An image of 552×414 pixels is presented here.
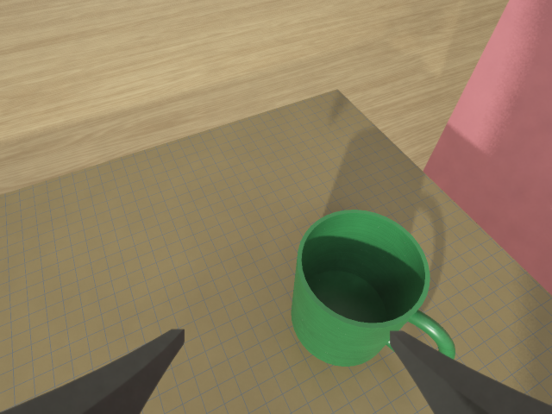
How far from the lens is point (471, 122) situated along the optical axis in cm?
70.8

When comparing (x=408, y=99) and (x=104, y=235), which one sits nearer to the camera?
(x=104, y=235)

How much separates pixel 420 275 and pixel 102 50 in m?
1.983

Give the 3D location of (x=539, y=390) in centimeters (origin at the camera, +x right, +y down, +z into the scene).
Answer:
(20.8, 14.4, 27.1)

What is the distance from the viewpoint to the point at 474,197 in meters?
0.769

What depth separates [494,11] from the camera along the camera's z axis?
202.6 centimetres

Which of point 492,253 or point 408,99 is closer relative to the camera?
point 492,253

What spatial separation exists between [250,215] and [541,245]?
622 millimetres

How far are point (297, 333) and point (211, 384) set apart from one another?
7.9 cm

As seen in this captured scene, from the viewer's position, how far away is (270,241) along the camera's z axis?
352 millimetres

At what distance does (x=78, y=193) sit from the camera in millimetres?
388

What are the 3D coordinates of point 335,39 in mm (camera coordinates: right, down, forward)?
(318, -889, 1821)

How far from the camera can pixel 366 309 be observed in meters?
0.305

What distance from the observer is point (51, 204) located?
378 mm

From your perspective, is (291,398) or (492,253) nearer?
(291,398)

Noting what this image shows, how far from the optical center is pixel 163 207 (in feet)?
1.237

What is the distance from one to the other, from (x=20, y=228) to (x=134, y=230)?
121mm

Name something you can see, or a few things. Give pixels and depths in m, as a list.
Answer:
- mug (360,287): 0.317 m
